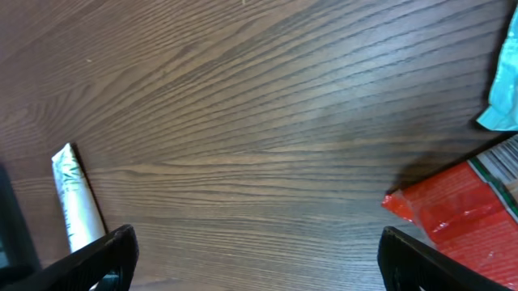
Please give the horizontal and the vertical move that line up the jaws with the pale blue packet. [inches] 6.0 inches right and 0.7 inches up
distance from camera to the pale blue packet? [inches] 6.5 inches
